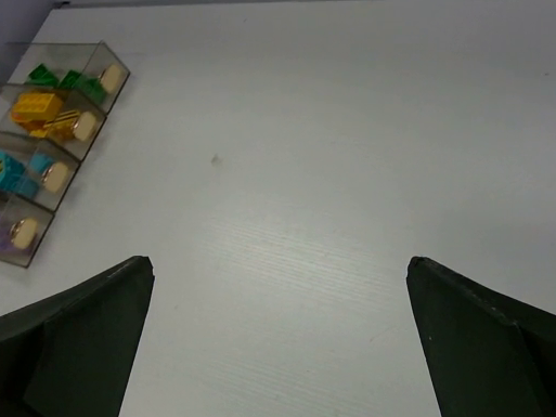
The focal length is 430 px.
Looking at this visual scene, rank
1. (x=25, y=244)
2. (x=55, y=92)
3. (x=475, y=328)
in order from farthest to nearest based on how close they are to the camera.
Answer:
(x=55, y=92) > (x=25, y=244) > (x=475, y=328)

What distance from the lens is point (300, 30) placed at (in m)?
0.557

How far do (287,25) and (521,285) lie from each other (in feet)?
1.384

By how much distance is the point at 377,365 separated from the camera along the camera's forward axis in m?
0.364

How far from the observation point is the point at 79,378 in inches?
3.93

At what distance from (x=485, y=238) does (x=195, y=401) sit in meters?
0.305

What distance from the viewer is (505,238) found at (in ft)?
1.222

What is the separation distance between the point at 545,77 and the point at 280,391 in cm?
39.8

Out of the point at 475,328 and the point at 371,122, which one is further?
the point at 371,122

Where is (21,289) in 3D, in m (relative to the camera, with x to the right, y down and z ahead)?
(-0.322, 0.102, 0.530)

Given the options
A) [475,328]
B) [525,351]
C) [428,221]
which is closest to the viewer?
[525,351]

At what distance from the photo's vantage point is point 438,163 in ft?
1.382

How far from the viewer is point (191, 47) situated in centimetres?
61.4

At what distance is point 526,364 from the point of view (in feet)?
0.249

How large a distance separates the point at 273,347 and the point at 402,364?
11.6 cm

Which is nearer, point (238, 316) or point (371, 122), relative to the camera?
point (238, 316)

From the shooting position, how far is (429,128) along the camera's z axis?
439 millimetres

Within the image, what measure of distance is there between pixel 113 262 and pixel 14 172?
22.6cm

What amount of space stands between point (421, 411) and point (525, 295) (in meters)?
0.128

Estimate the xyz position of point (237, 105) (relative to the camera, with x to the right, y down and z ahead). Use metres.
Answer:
(-0.050, -0.130, 0.538)

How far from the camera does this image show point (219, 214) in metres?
0.480

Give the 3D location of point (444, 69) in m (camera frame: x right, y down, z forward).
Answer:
(0.182, -0.151, 0.462)

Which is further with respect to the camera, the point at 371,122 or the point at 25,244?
the point at 25,244
